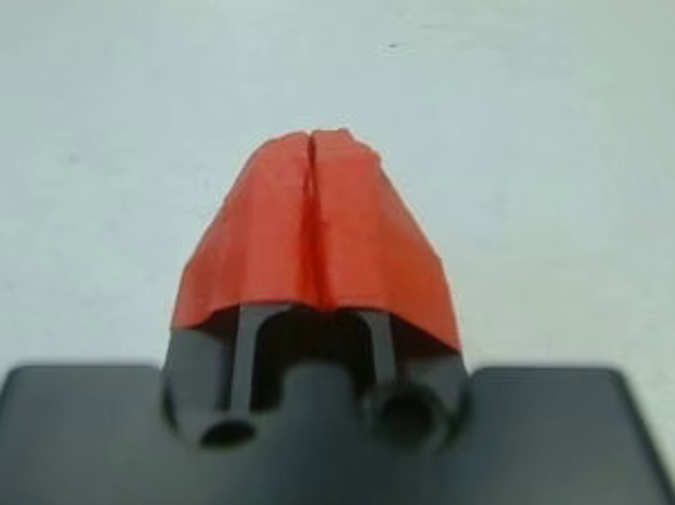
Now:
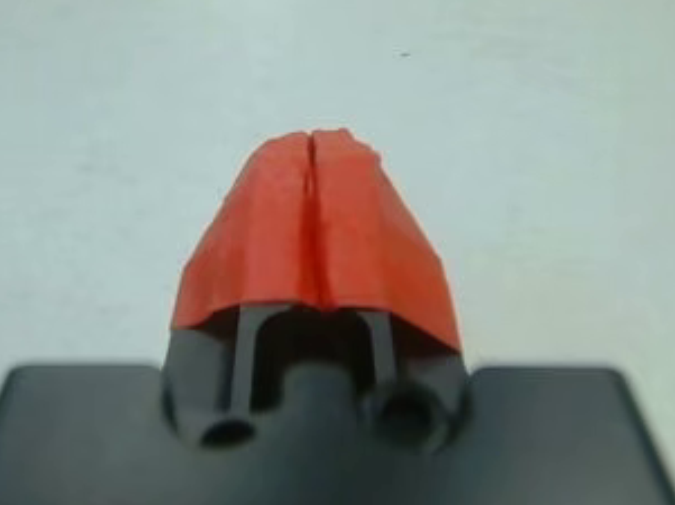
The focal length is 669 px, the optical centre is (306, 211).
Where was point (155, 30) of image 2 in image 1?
[143, 21]
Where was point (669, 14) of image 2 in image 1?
[658, 5]
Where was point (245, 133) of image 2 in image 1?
[238, 128]
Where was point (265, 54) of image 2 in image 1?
[253, 45]
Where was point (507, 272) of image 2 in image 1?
[494, 262]
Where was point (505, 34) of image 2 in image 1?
[494, 25]
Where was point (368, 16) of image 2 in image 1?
[357, 7]
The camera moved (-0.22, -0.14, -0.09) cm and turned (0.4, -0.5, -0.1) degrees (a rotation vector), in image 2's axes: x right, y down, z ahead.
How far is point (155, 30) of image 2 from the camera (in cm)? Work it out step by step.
In image 1: (143, 21)
Lens distortion: small
Without the rotation = (143, 21) rotated by (-0.4, 0.5, 0.1) degrees = (150, 26)
Shift in x = 150 − 155 = -5 px, too small to triangulate
Depth ≈ 29.5 cm
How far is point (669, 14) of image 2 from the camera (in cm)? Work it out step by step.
In image 1: (658, 5)
Lens distortion: small
Without the rotation = (658, 5) rotated by (-0.4, 0.5, 0.1) degrees = (665, 10)
Shift in x = 665 − 669 = -4 px, too small to triangulate
Depth ≈ 28.2 cm
